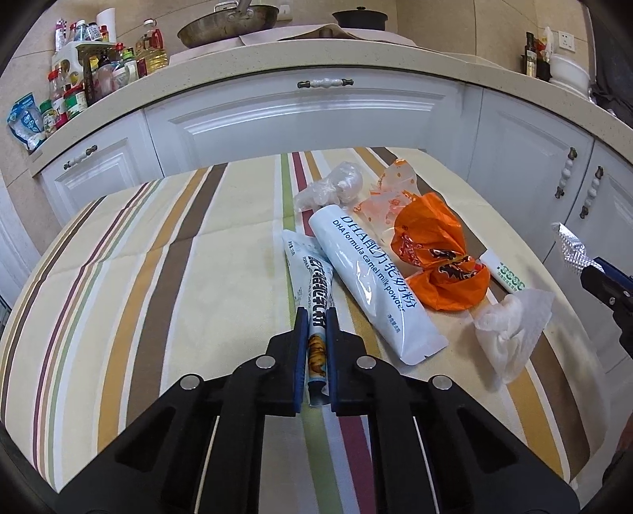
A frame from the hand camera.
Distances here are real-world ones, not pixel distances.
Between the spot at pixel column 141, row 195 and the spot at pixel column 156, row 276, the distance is 25.7 centimeters.
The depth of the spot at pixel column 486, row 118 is 45.5 centimeters.
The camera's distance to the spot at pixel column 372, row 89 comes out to 45.2 centimeters.
